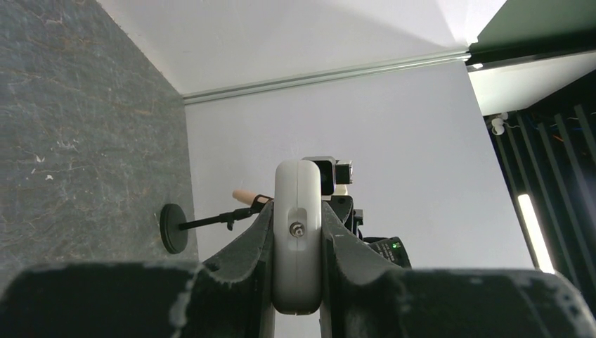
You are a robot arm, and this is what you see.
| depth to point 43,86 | 39.2 cm |
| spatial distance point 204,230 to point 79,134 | 48.9 cm |
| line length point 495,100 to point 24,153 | 223.4 cm |
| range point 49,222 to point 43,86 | 17.8 cm |
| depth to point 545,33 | 130.3 cm |
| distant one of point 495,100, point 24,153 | point 495,100 |
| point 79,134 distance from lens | 44.3 cm |
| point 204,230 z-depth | 87.3 cm |
